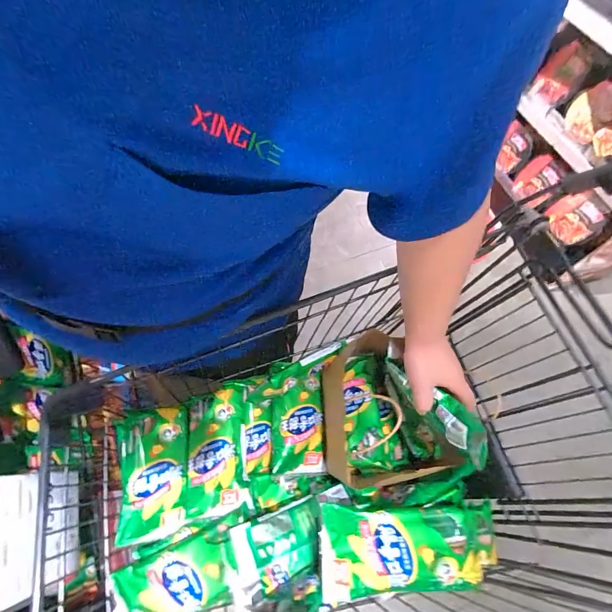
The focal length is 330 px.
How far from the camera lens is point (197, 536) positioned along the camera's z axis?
0.488m

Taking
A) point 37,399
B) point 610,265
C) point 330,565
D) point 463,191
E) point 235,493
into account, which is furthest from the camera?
point 610,265

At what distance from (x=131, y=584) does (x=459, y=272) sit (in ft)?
1.989

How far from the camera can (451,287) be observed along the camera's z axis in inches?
15.66

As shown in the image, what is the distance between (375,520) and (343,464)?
3.19 inches

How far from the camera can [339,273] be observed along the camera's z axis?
1189 millimetres

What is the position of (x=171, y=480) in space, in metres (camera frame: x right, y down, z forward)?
(-0.218, 0.284, 0.537)

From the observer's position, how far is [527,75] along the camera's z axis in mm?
180

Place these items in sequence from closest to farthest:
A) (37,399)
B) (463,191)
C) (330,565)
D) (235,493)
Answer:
(463,191) → (330,565) → (235,493) → (37,399)

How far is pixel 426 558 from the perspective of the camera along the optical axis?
0.419 m

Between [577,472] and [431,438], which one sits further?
[431,438]

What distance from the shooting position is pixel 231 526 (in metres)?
0.487

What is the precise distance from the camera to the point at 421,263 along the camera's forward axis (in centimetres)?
40.5

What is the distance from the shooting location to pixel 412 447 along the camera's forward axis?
565 mm

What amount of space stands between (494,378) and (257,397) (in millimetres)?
392

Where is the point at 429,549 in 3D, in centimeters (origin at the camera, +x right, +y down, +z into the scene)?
(15.7, 31.0, 42.2)

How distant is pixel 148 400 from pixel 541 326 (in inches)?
24.36

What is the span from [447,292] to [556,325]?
0.553 feet

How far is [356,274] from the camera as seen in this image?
1.185 metres

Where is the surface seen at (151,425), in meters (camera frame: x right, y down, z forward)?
(-0.260, 0.200, 0.556)

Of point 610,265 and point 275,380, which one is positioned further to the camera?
point 610,265

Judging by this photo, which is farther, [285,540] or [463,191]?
[285,540]

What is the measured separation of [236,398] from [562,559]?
20.83 inches
